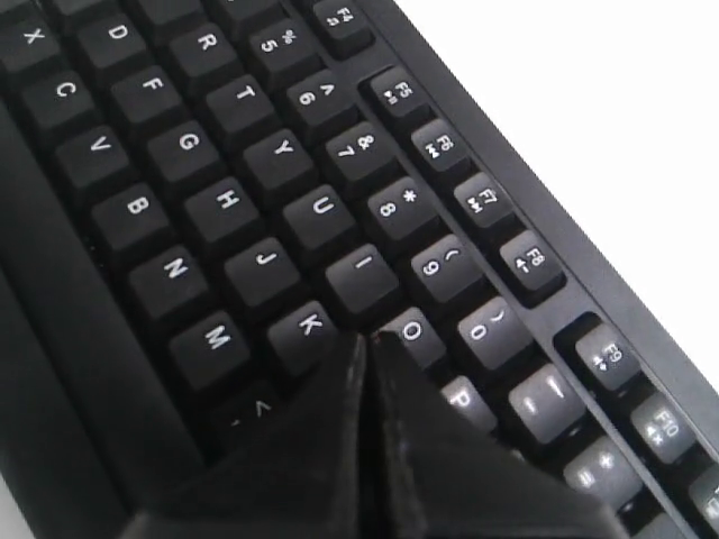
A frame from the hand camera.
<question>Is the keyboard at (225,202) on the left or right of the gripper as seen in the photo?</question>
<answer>left</answer>
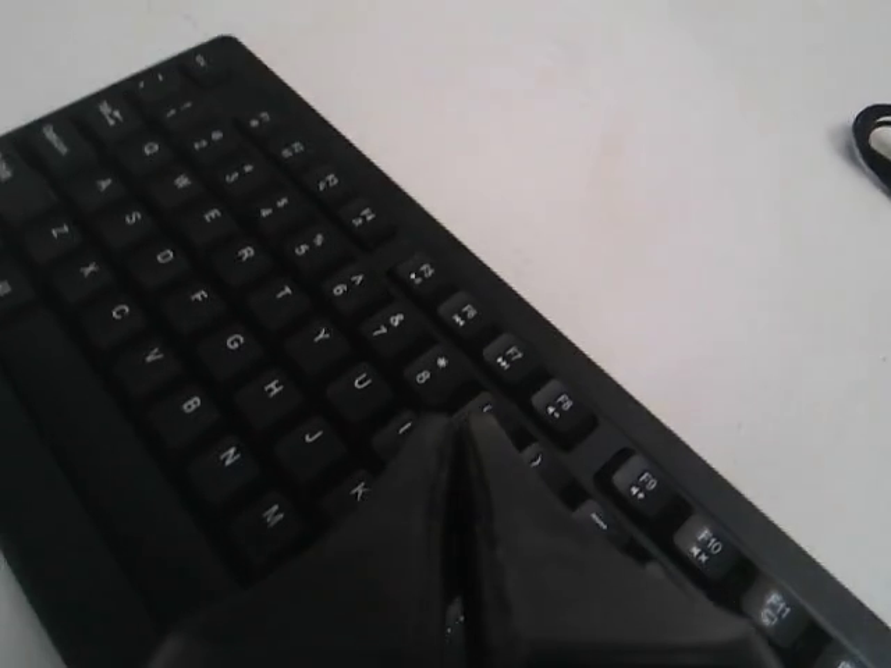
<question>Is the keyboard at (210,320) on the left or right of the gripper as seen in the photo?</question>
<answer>left</answer>
